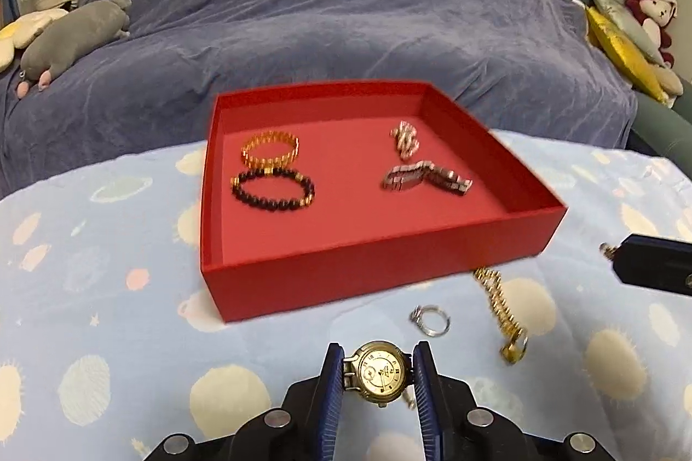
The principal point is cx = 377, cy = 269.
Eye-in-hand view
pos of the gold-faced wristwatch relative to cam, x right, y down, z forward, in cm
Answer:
-0.1, 3.7, 12.2
